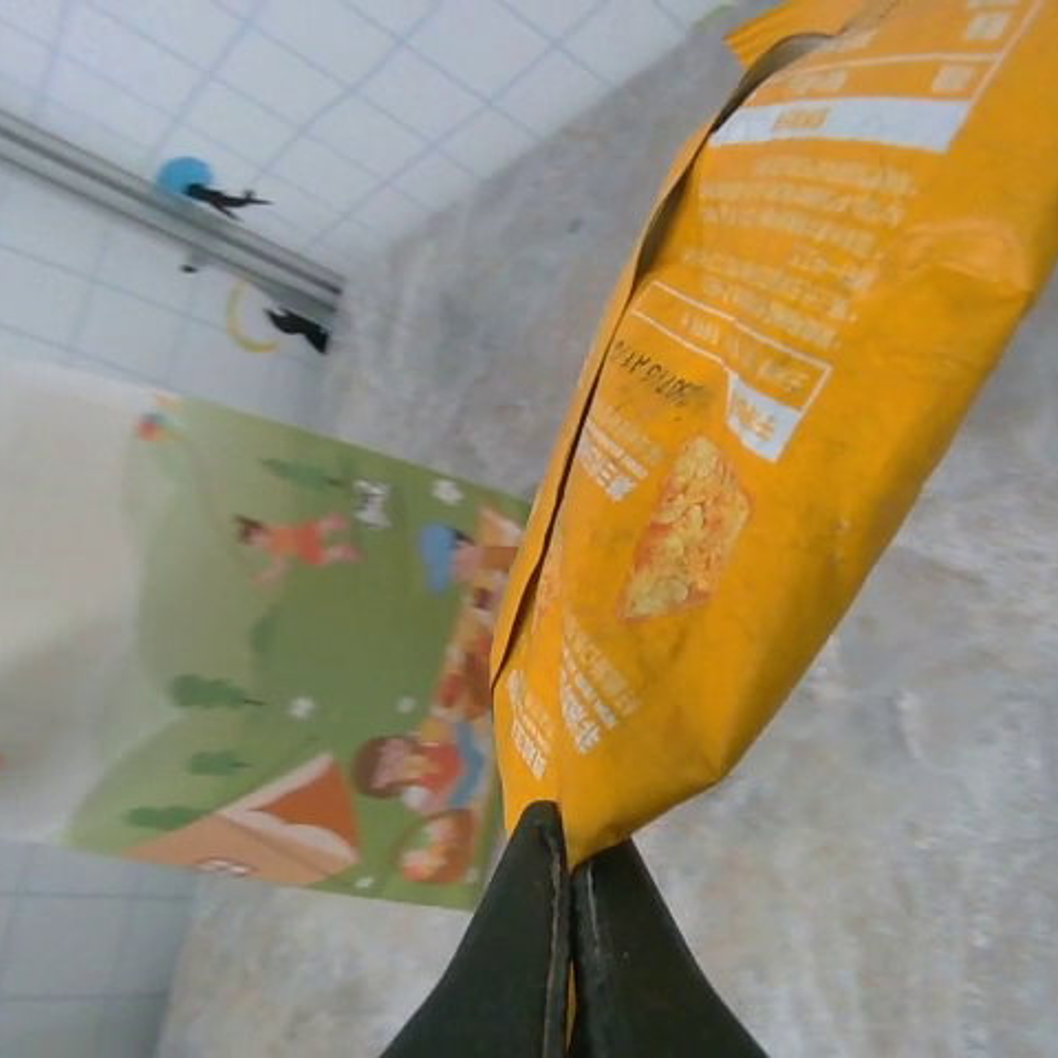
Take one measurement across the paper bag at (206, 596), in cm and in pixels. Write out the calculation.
Physical size ≈ 17.8 cm
Opposite edges: (158, 860), (240, 414)
Size in the image = √((240 − 158)² + (860 − 414)²) = 453 px
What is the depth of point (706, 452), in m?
0.089
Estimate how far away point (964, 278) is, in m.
0.069
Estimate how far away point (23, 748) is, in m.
0.286
